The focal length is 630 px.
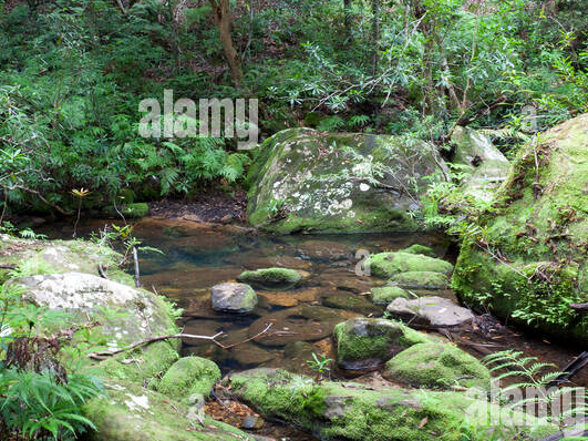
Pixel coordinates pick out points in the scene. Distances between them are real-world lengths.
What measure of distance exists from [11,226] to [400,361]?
5.17m

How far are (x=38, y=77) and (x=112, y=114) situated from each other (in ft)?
5.45

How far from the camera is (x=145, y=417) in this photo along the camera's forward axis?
3678mm

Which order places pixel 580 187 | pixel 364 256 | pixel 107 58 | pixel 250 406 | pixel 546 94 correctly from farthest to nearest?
1. pixel 107 58
2. pixel 546 94
3. pixel 364 256
4. pixel 580 187
5. pixel 250 406

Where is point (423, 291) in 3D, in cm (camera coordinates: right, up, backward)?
(135, -75, -725)

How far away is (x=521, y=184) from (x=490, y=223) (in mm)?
538

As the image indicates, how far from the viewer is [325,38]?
13.7 m

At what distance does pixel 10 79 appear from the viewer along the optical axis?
10.5 m

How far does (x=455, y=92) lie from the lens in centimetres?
1204

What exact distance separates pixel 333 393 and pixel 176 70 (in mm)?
10238

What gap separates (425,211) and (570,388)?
5.27 meters

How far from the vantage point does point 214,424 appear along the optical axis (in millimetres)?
4181

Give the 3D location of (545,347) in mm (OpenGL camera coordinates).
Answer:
(2108, -1069, -5947)

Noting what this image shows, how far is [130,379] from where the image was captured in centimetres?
454

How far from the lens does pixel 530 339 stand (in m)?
6.09

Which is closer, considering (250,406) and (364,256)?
(250,406)

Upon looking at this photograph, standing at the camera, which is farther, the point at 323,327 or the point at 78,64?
the point at 78,64

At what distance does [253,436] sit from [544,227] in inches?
139

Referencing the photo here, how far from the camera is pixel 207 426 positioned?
13.3 ft

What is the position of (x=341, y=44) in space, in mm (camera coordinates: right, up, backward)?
(957, 3875, -13794)

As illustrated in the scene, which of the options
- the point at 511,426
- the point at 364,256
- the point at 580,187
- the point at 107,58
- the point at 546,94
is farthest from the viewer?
the point at 107,58

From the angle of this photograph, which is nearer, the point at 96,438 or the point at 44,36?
the point at 96,438

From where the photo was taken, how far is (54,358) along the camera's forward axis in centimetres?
336
